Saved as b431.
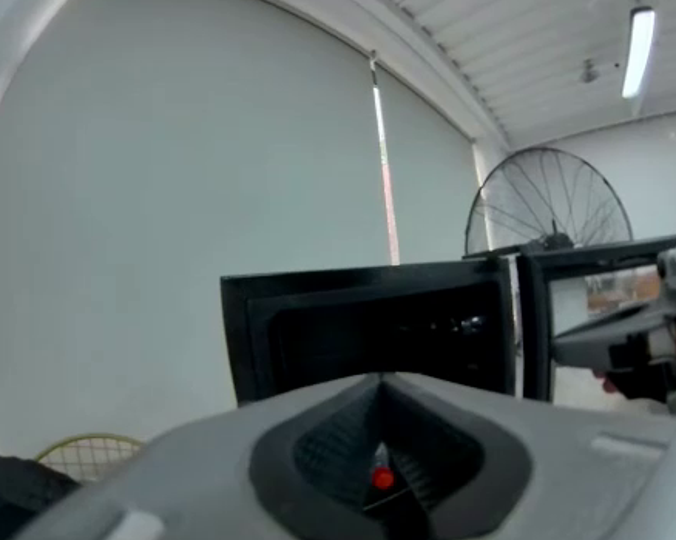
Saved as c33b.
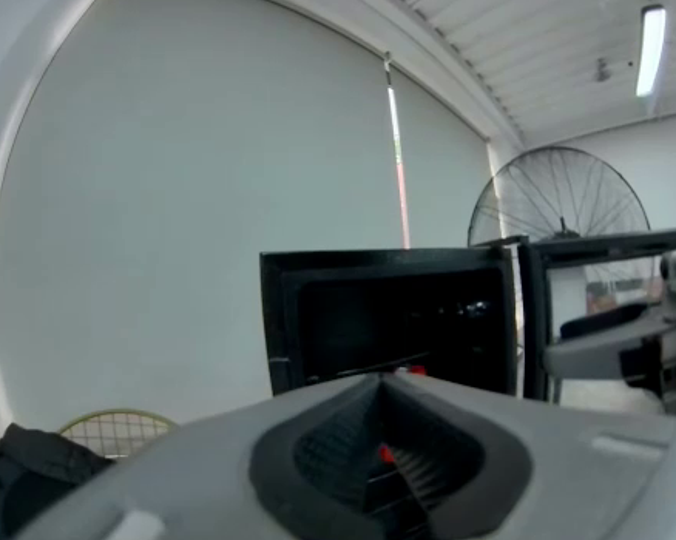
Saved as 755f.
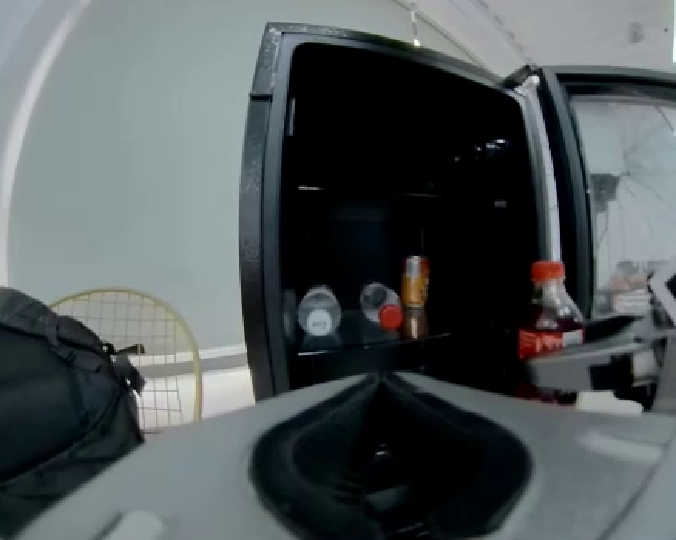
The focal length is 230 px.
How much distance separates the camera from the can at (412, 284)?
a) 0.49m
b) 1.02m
a
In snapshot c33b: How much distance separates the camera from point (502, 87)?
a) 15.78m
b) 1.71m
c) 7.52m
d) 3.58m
b
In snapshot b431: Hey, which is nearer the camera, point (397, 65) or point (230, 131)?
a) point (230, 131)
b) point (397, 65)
a
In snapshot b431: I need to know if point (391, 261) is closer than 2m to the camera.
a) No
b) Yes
b
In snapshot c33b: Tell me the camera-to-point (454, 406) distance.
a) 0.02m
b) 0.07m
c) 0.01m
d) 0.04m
b
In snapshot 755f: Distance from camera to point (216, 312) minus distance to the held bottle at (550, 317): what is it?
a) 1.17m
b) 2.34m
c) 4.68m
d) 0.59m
d
